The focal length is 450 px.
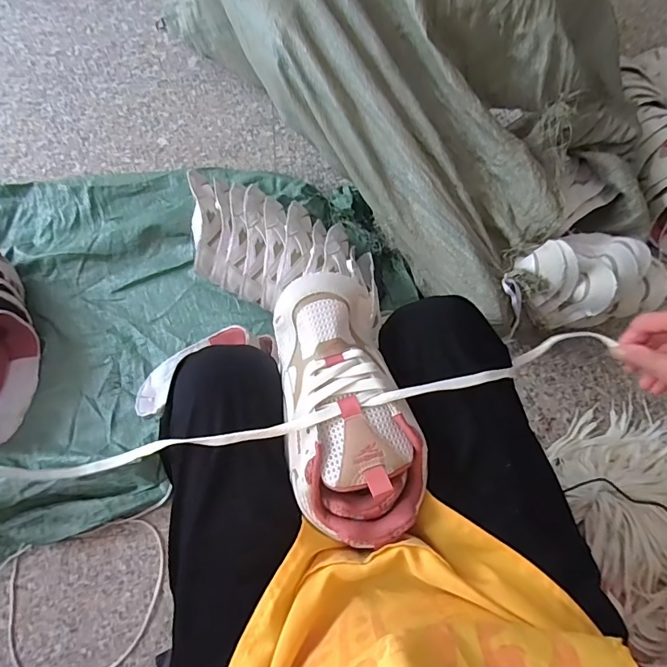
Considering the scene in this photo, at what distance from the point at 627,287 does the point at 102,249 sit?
2.897 feet

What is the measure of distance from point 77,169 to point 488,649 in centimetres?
99.1

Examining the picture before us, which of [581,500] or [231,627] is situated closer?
[231,627]

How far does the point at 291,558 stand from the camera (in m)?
0.331

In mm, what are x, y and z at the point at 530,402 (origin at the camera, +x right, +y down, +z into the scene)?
(352, 124, 803)

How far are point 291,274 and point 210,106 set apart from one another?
469 millimetres

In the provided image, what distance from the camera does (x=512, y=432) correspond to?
0.392 metres

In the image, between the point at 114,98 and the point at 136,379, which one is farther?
the point at 114,98

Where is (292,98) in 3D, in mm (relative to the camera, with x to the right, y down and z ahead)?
(-62, -355, 677)

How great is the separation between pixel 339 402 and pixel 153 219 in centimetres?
65.2

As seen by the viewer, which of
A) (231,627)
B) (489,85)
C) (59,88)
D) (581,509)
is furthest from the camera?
(59,88)

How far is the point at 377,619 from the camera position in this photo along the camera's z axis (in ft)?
1.030

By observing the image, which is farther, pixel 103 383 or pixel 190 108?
pixel 190 108

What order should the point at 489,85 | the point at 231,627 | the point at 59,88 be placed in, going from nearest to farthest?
the point at 231,627 < the point at 489,85 < the point at 59,88

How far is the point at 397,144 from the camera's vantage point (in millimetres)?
657

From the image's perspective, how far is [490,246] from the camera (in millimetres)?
691

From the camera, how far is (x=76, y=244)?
0.815 meters

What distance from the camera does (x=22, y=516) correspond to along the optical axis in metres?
0.681

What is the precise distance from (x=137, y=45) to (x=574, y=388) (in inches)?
43.78

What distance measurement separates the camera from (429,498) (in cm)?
37.1

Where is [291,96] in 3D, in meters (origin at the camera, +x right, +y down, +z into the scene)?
(-0.063, -0.357, 0.675)

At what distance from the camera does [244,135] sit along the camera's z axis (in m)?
0.925

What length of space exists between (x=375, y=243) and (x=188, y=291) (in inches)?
14.05
